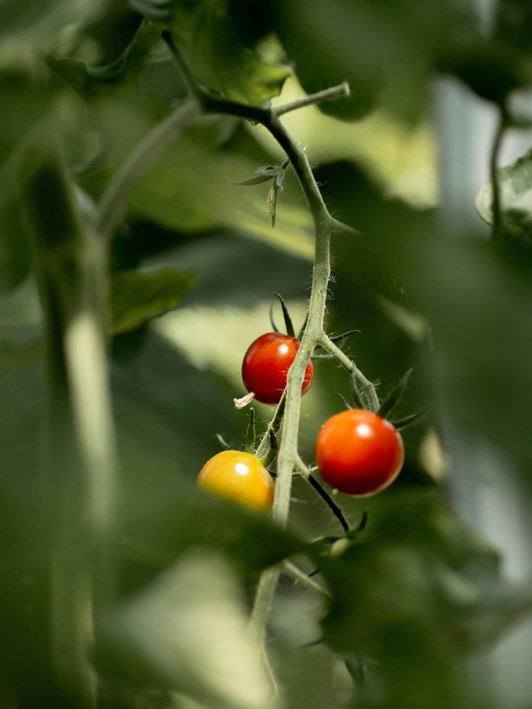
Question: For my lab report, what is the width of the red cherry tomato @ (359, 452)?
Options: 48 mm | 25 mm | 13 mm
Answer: 25 mm

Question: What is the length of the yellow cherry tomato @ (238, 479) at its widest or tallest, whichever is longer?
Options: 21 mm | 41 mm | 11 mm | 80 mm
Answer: 21 mm

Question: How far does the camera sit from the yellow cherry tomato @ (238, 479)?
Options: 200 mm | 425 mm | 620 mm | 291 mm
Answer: 291 mm

